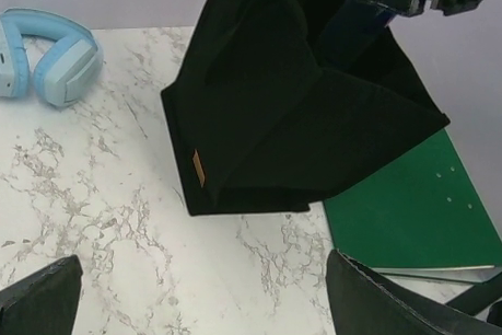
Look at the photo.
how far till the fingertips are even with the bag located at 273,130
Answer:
0.296 meters
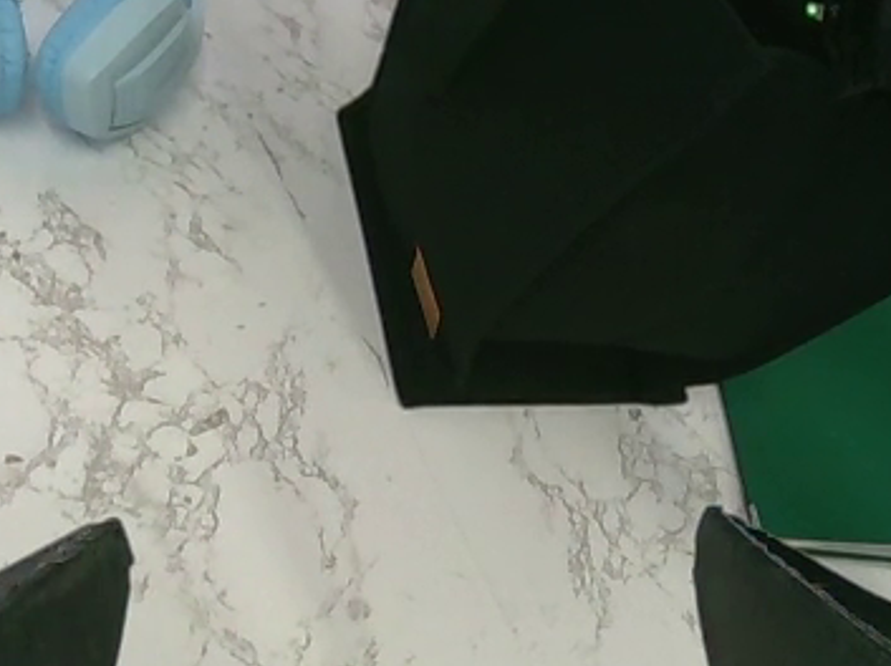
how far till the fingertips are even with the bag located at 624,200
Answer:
0.285 meters
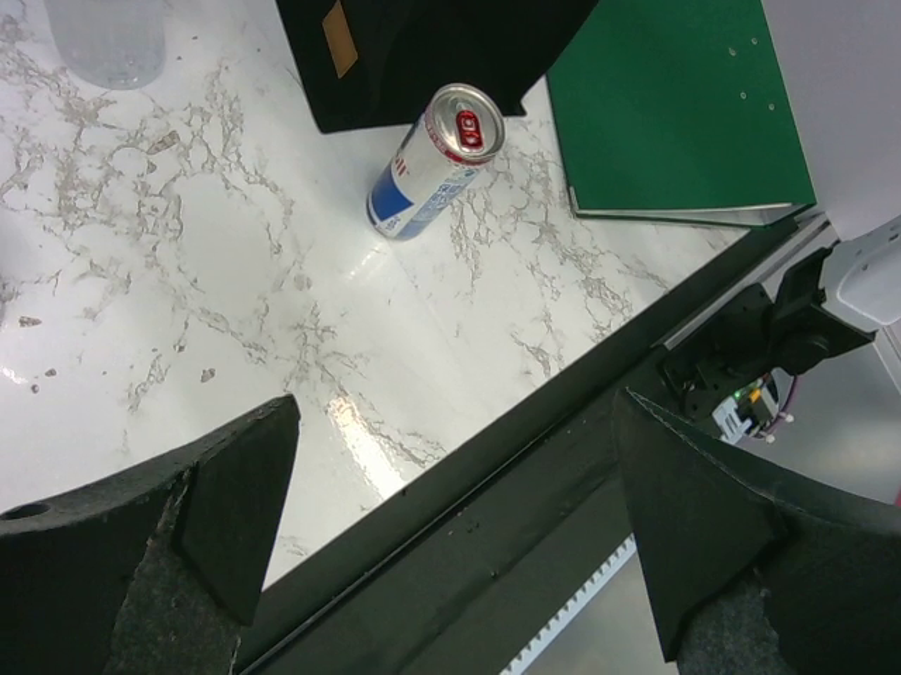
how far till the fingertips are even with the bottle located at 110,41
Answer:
0.279 meters
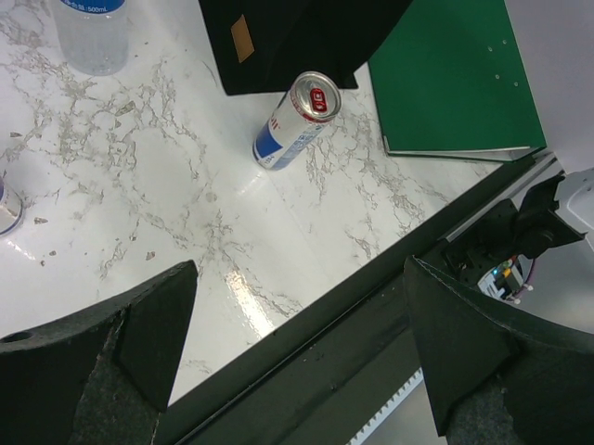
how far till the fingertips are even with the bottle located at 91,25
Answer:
0.272 meters
